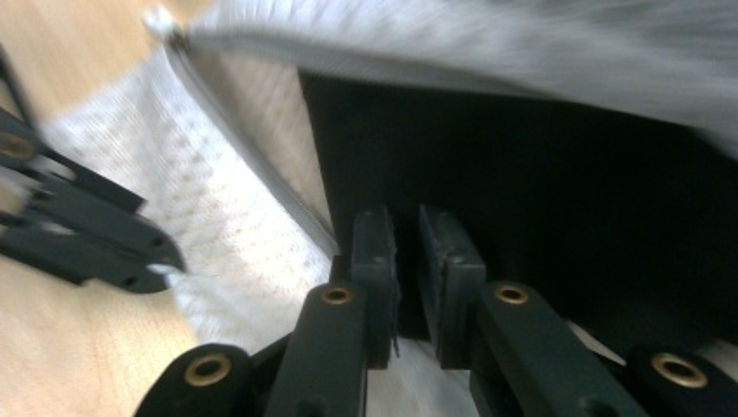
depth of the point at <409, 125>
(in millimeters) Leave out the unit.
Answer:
125
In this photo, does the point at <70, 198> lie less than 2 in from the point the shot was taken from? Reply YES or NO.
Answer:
NO
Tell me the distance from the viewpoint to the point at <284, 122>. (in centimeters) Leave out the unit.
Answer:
14.4
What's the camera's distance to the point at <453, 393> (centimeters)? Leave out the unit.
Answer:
9.7
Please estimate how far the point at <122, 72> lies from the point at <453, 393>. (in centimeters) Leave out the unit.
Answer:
17.8
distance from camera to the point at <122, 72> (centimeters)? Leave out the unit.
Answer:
16.1
